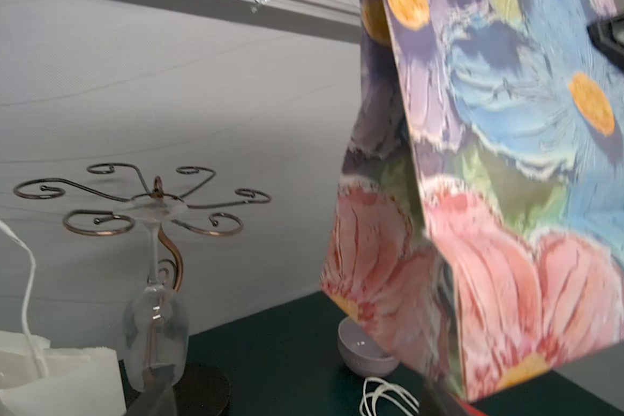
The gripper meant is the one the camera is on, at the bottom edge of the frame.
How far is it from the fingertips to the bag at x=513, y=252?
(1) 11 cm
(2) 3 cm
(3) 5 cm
1
